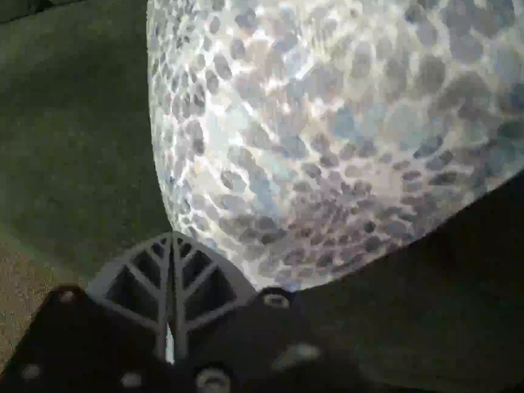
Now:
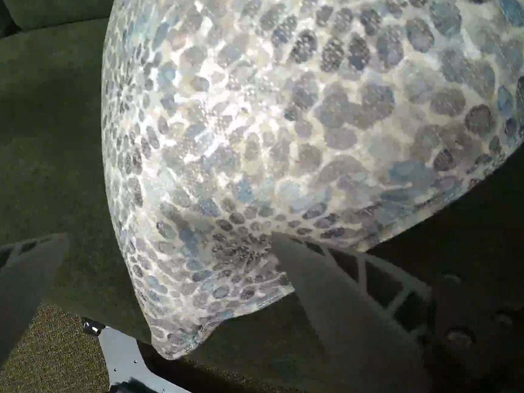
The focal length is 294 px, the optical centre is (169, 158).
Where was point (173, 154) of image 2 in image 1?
[251, 82]
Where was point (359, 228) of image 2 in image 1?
[471, 172]
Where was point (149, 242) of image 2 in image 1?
[210, 198]
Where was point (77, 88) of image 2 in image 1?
[113, 59]
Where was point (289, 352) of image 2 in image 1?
[347, 337]
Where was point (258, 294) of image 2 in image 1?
[336, 261]
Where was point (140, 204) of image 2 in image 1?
[201, 152]
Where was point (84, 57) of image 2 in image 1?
[119, 29]
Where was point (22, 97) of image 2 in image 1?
[56, 70]
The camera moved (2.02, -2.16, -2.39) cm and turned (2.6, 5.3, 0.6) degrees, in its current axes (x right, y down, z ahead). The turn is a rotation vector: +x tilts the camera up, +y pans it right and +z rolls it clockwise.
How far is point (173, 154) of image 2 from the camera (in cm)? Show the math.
In image 1: (251, 82)
Lens distortion: small
Without the rotation = (251, 82) rotated by (-2.6, -5.3, -0.6) degrees = (221, 97)
Parallax in y = 97 − 154 = -57 px
Pixels from centre = 97 − 158 = -61 px
Depth = (focal length × move down − pixels from centre × move ahead) ÷ parallax = (294 × (-2.16) − (-61) × (-2.39)) ÷ (-57) = (-635.04 − 145.79) ÷ (-57) = -780.83 ÷ (-57) = 13.7 cm
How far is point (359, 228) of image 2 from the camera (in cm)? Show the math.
In image 1: (471, 172)
Lens distortion: too large to triangulate
Depth ≈ 12.3 cm
